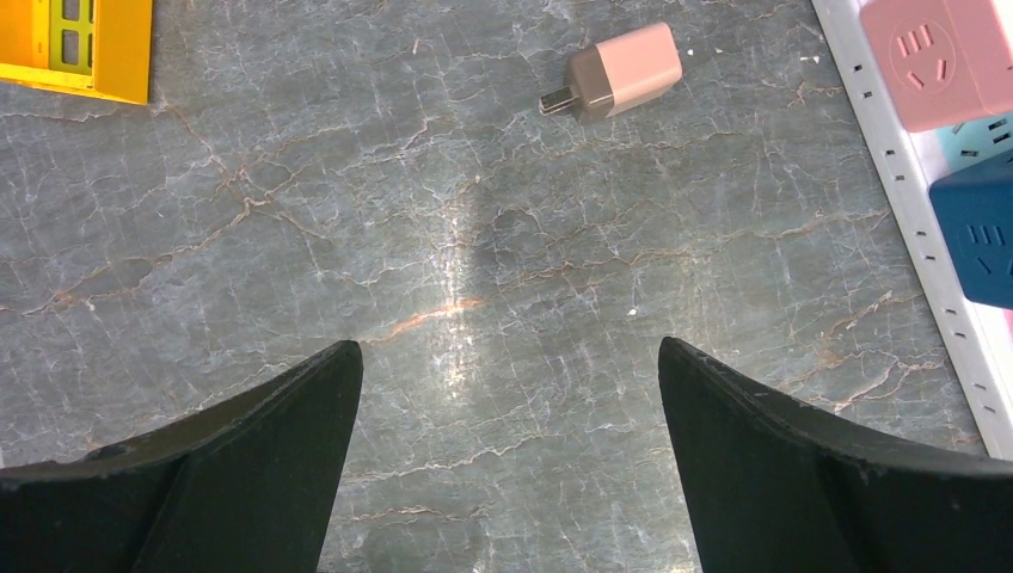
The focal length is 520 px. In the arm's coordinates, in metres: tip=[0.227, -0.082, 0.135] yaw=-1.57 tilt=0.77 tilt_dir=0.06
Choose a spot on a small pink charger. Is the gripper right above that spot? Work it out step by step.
Small pink charger: at (614, 86)
Where the gripper would land: (524, 296)
Error right in the picture: about 0.040 m
Error up in the picture: about 0.095 m
Picture right, in the arm's axes = (cos(yaw), sin(yaw)) = (cos(-1.57), sin(-1.57)) = (0.001, -1.000)
Picture up, in the arm's axes = (-sin(yaw), cos(yaw)) = (1.000, 0.001)
Move = error right * picture right + error up * picture up = 0.040 * (0.001, -1.000) + 0.095 * (1.000, 0.001) = (0.095, -0.040) m
New position = tip + move = (0.227, -0.082) + (0.095, -0.040) = (0.322, -0.122) m
Length of the move = sqrt(0.095^2 + (-0.040)^2) = 0.103 m
Lined up (within 0.02 m)? 0.103 >= 0.02, so no
